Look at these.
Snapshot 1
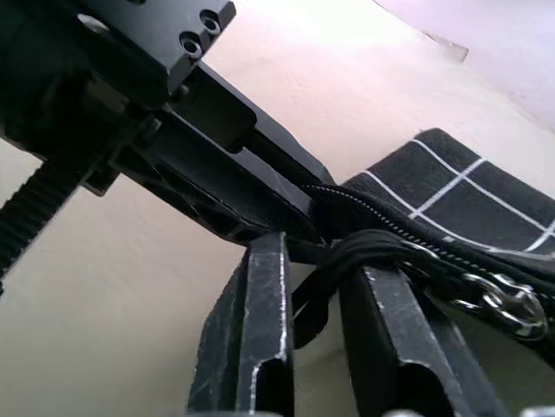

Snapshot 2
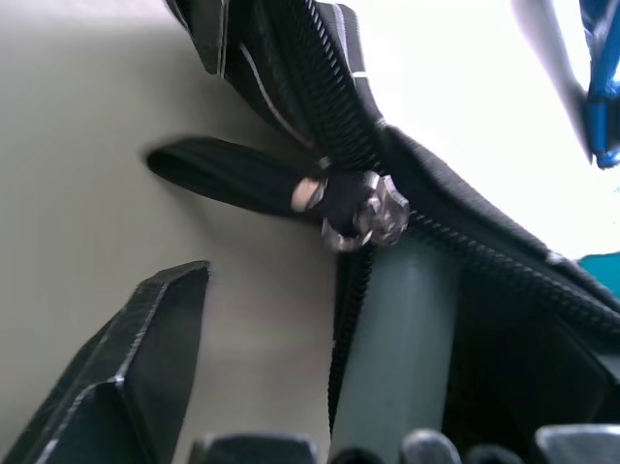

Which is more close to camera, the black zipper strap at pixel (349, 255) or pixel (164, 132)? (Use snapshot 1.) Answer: black zipper strap at pixel (349, 255)
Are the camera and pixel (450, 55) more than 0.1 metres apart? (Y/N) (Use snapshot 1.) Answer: Y.
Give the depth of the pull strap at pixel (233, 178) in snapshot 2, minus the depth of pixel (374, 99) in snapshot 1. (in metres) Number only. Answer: -0.120
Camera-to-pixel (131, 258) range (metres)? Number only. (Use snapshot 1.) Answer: 0.161
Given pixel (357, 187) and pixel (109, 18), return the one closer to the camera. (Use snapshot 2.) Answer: pixel (357, 187)
